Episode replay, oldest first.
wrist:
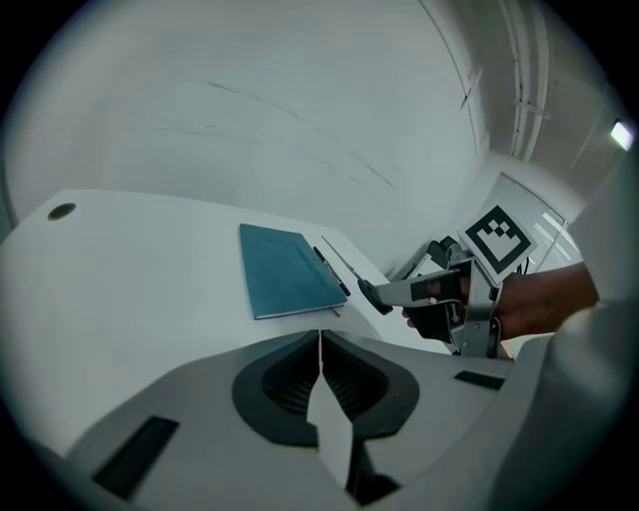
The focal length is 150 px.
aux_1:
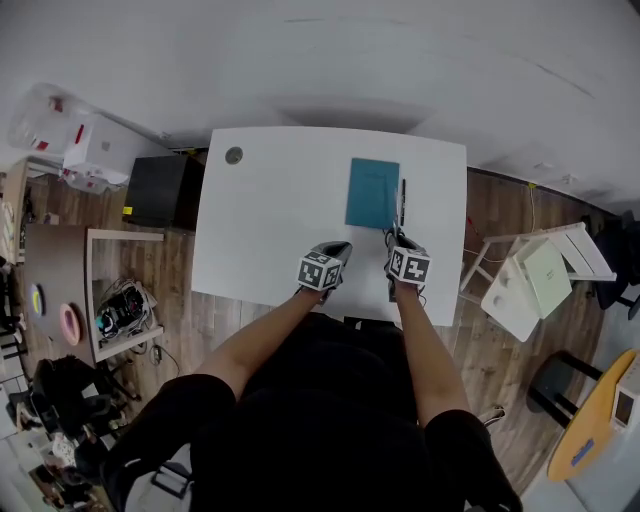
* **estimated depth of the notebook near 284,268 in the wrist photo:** 24.2 cm.
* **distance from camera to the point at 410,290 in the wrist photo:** 14.7 cm.
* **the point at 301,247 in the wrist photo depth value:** 32.4 cm.
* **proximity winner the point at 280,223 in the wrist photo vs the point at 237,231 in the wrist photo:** The point at 237,231 in the wrist photo.
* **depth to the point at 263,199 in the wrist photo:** 56.7 cm.
